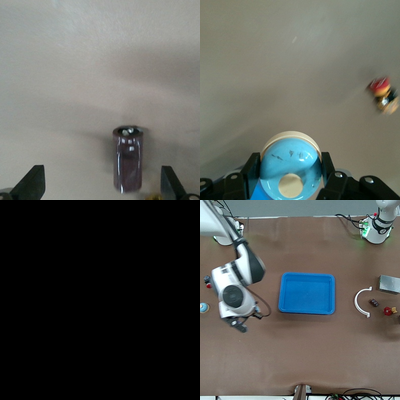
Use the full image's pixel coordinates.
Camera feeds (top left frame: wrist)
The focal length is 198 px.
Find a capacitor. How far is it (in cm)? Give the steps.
Location: (127, 164)
Edge pixels: (127, 125), (127, 192)
Span in the image = 192 − 125 = 67 px
Real span ≈ 6.5 cm
Distance = focal length × real span ÷ span in the image = 198 × 6.5 ÷ 67 = 19.2 cm
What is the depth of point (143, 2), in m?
0.173
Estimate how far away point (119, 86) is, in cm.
19.6
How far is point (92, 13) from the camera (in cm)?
18.3
